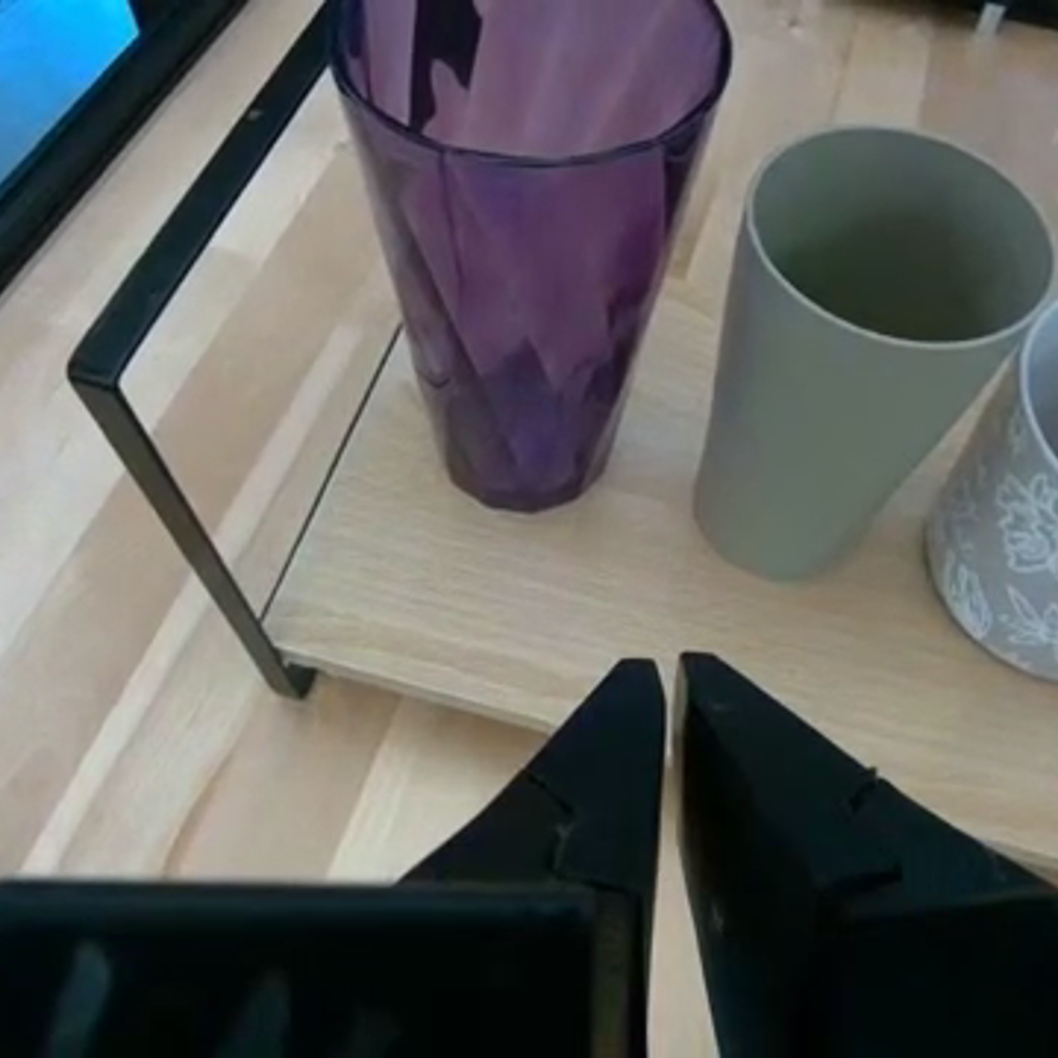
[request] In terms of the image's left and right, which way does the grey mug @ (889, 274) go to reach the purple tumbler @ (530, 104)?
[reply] Left
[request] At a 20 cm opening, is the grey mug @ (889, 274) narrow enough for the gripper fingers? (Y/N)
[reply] Y
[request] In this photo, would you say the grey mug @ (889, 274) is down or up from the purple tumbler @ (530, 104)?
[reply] Down
